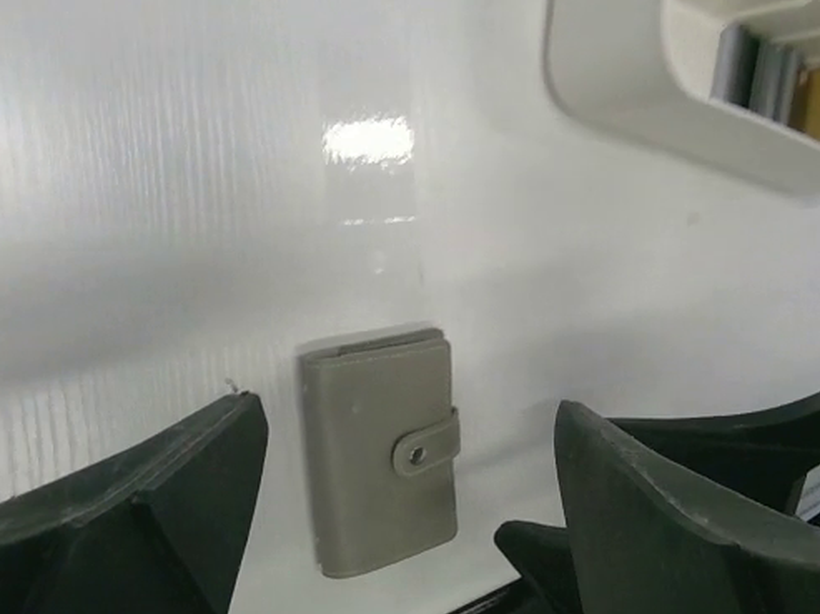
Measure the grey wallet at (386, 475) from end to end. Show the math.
True size ≈ 10.7 cm
Edge pixels: (371, 342), (396, 561)
Size in the image = √((396 - 371)² + (561 - 342)²) = 220 px
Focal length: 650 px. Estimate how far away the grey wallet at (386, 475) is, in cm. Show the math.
Distance = focal length · true size / size in the image = 650 · 10.7 / 220 = 31.6 cm
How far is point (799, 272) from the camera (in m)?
0.550
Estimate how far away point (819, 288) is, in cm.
57.5
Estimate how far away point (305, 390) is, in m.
0.285
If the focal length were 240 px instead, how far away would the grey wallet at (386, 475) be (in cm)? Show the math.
Distance = focal length · true size / size in the image = 240 · 10.7 / 220 = 11.7 cm
